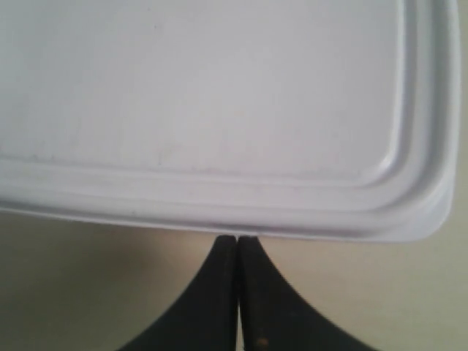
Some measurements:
Prompt: how far from the white container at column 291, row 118 are the gripper tips right now
Response: 0.069 m.

